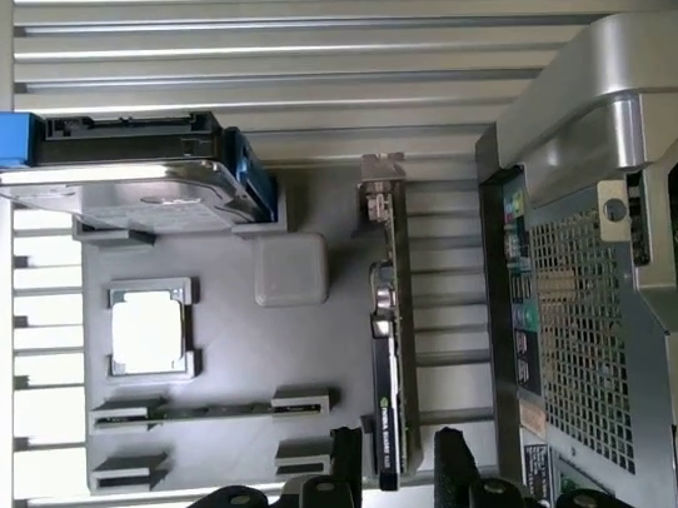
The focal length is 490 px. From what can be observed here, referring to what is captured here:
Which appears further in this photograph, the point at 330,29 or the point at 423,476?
the point at 330,29

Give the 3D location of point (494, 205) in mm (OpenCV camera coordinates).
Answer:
(104, -32, 326)

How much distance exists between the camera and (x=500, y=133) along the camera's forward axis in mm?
285

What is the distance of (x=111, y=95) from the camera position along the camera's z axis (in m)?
0.353

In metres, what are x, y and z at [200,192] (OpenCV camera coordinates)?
(-0.060, -0.027, 0.218)

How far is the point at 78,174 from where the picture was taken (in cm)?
19.0

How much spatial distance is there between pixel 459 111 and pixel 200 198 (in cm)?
20.5

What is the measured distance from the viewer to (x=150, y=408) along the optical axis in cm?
31.1

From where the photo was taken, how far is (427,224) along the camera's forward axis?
1.125 ft

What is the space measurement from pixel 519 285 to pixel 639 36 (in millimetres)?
167

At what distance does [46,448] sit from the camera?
33.4 cm

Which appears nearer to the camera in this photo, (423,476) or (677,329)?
(677,329)

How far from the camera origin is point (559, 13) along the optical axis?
354 mm

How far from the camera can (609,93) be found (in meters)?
0.177

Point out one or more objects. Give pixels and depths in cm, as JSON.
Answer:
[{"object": "processor chip", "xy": [148, 335], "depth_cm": 31.7}, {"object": "gpu", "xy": [392, 330], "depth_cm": 25.6}, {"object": "silver hard drive", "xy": [123, 173], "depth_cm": 19.1}, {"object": "tray", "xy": [210, 379], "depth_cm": 32.9}]

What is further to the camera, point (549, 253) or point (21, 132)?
point (549, 253)

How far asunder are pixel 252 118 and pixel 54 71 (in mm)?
144

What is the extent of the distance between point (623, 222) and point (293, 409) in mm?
215
